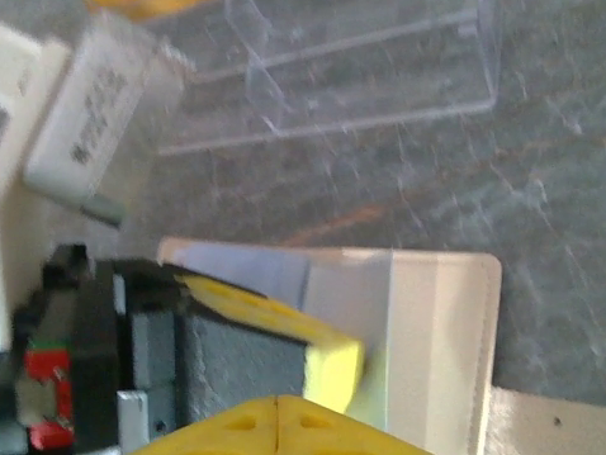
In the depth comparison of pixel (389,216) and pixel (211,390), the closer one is pixel (211,390).
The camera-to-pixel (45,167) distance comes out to 10.3 centimetres.
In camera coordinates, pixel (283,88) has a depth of 25.0 centimetres.
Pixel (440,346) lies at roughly 16.8 centimetres from the camera.
